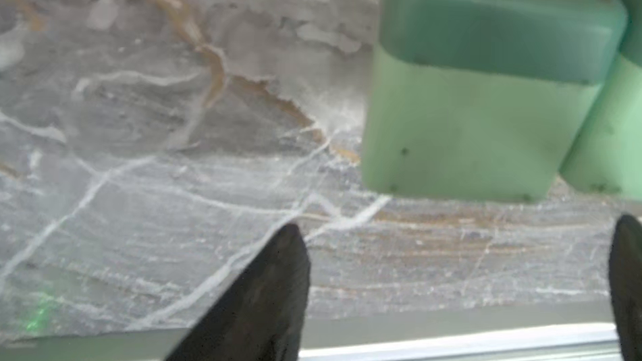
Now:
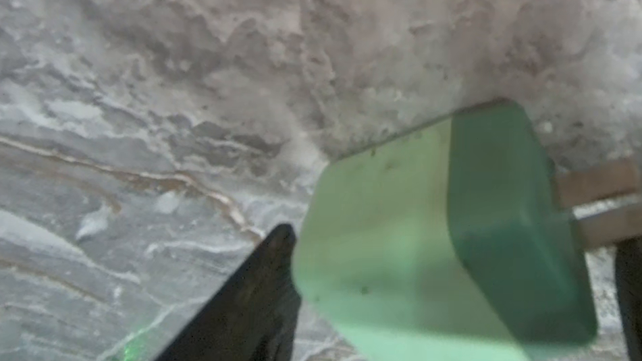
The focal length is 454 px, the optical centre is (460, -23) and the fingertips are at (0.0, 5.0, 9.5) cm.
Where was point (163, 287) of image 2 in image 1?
[95, 145]
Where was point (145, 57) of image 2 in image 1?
out of view
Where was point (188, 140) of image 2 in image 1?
out of view
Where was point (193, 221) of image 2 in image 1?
[136, 40]
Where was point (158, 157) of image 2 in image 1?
out of view
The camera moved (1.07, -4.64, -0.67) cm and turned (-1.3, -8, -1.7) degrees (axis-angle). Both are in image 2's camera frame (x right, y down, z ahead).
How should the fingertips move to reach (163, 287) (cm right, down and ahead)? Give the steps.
In image 1: (95, 145)
Lens distortion: small
Without the rotation = (95, 145) rotated by (1.3, 8, 1.7) degrees = (188, 110)
Parallax in y = 110 - 287 = -177 px
Pixels from centre = 110 - (-23) = 133 px
Depth = (focal length × move down - pixels from centre × move ahead) / parallax = (454 × (-4.64) - 133 × (-0.67)) / (-177) = (-2106.56 - (-89.11)) / (-177) = -2017.45 / (-177) = 11.4 cm
Right of the camera ≈ -7.5 cm
Down from the camera ≈ 7.3 cm
From the fingertips = (right, down, depth) - fingertips = (-7.5, 7.3, 11.4) - (0.0, 5.0, 9.5) = (-7.5, 2.3, 1.9) cm
Would closing now pinch that exact spot? no
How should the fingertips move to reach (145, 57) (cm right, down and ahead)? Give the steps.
In image 1: out of view, so can't triangulate
Estimated depth ≈ 8.6 cm
Right of the camera = (x - centre x) × depth / focal length = (145 - 460) × 8.6 / 454 = -6.0 cm
Down from the camera = (y - centre y) × depth / focal length = (57 - (-23)) × 8.6 / 454 = 1.5 cm
From the fingertips = (right, down, depth) - fingertips = (-6.0, 1.5, 8.6) - (0.0, 5.0, 9.5) = (-6.0, -3.5, -0.9) cm
Would closing now pinch that exact spot? no
